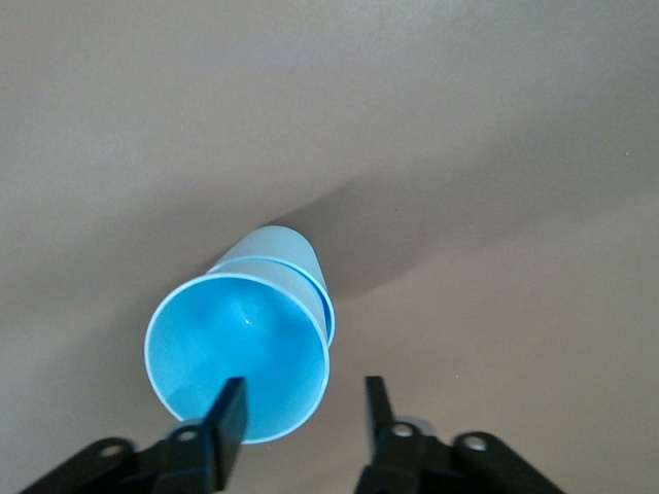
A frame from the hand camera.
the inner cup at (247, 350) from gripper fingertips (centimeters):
8.3
